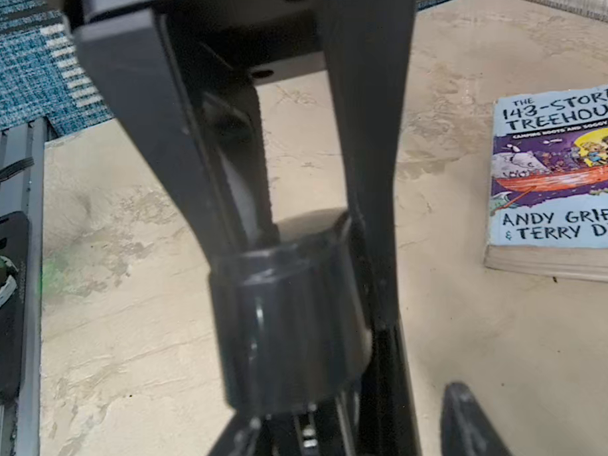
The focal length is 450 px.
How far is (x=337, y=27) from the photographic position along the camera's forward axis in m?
0.086

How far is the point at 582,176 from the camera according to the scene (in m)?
0.310

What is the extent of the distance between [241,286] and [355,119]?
3.9 centimetres

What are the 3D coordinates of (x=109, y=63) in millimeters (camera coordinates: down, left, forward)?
(-32, 39, 95)

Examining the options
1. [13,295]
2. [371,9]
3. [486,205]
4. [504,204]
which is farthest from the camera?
[13,295]

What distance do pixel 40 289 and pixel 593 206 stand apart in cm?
42.0

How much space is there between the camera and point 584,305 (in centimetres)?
27.2

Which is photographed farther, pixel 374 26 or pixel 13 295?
pixel 13 295

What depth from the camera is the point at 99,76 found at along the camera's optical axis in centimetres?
9.6

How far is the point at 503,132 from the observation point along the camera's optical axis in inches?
14.86

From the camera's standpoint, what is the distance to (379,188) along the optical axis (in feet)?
0.322

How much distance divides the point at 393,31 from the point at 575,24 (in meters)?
0.627

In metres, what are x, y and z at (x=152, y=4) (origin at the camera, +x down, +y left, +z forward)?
(-0.044, 0.031, 0.093)

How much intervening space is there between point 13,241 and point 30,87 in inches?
10.60

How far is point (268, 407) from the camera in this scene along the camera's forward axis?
0.080 m

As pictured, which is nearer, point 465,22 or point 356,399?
point 356,399

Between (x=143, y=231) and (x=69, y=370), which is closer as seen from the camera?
(x=69, y=370)

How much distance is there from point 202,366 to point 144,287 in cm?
9.2

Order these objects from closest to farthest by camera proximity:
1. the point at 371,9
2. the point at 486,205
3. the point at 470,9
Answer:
1. the point at 371,9
2. the point at 486,205
3. the point at 470,9

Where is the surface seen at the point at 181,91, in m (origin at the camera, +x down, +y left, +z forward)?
(-0.027, 0.025, 0.096)

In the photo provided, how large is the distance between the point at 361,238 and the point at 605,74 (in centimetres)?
50.1

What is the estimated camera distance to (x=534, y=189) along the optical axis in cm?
31.8

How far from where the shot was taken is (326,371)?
80 mm
